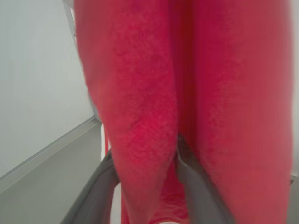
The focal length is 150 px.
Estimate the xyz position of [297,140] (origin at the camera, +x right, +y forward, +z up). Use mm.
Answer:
(487, 492, -94)

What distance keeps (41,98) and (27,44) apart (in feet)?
0.694

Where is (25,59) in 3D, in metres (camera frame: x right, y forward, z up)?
(-0.478, 0.582, 0.203)

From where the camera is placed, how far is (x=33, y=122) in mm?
654

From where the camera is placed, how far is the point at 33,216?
0.516 m

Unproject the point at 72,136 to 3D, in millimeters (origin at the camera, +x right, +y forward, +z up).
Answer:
(-433, 842, -138)

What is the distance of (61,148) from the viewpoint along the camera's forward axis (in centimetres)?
80.0

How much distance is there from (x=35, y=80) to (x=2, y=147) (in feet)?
0.975

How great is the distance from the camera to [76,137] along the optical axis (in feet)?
2.880

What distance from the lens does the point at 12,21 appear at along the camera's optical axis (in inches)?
20.61

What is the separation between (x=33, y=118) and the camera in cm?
65.1

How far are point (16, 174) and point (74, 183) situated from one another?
0.262 m

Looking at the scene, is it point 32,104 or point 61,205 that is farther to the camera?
point 32,104

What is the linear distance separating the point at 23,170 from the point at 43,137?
17.1cm

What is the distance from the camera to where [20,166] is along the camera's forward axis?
2.112 feet

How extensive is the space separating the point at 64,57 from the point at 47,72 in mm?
104

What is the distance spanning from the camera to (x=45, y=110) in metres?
0.689

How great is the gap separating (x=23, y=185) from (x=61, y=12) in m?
0.767

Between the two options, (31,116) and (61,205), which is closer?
(61,205)

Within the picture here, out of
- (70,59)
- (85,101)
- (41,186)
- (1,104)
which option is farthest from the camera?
(85,101)

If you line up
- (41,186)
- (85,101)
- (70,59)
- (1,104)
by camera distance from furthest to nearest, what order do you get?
1. (85,101)
2. (70,59)
3. (41,186)
4. (1,104)

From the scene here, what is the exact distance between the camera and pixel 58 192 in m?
0.605

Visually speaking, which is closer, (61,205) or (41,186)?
(61,205)
